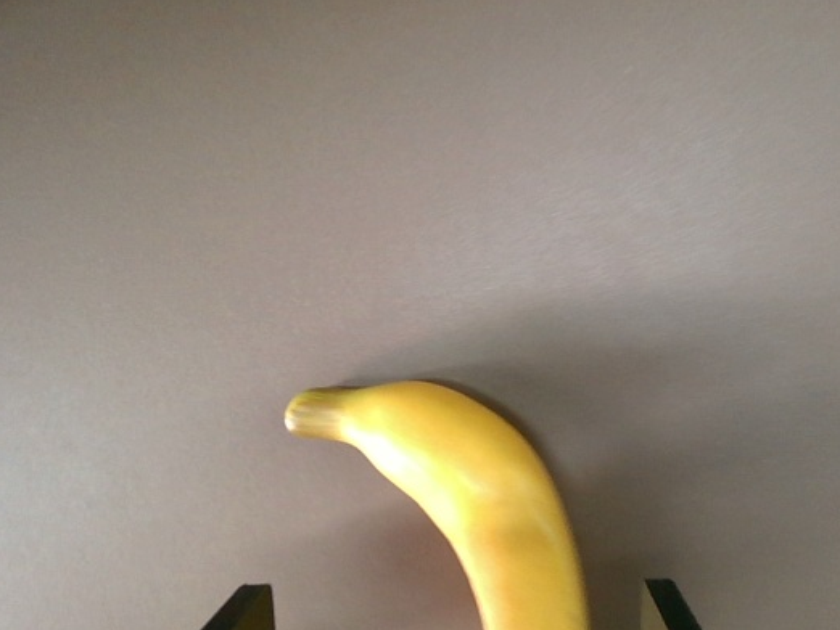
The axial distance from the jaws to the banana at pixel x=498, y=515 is 0.029 meters.
